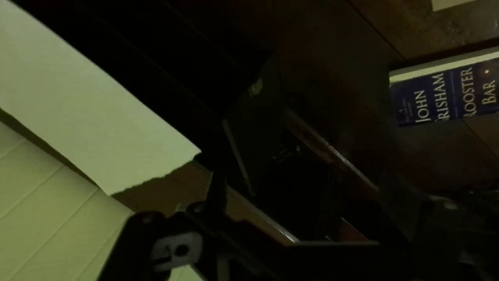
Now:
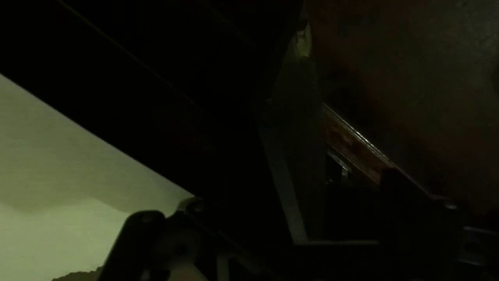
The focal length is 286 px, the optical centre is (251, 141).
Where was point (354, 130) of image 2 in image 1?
[307, 124]
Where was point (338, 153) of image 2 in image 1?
[297, 137]
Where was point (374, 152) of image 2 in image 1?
[320, 139]
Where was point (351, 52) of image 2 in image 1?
[301, 81]
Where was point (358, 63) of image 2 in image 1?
[305, 87]
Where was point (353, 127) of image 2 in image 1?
[306, 122]
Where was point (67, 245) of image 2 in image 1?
[155, 165]
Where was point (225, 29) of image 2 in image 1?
[231, 62]
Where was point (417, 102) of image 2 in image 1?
[339, 111]
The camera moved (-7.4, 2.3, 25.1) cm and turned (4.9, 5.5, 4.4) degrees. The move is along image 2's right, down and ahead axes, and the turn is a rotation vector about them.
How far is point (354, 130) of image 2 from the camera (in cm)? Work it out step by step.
Match in image 1: (307, 124)
Lens distortion: small
Corrected for the turn = (307, 124) rotated by (-4.9, -5.5, -4.4) degrees = (278, 145)
Shift in x = 278 − 354 = -76 px
Pixels from centre = 278 − 251 = 27 px
Depth = (focal length × move right − pixels from centre × move ahead) / shift = (286 × (-7.4) − 27 × 25.1) / (-76) = (-2116.4 − 677.7) / (-76) = -2794.1 / (-76) = 36.8 cm
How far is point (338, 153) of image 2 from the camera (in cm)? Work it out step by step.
Match in image 1: (297, 137)
Lens distortion: small
Corrected for the turn = (297, 137) rotated by (-4.9, -5.5, -4.4) degrees = (270, 159)
Shift in x = 270 − 338 = -68 px
Pixels from centre = 270 − 251 = 19 px
Depth = (focal length × move right − pixels from centre × move ahead) / shift = (286 × (-7.4) − 19 × 25.1) / (-68) = (-2116.4 − 476.9) / (-68) = -2593.3 / (-68) = 38.1 cm
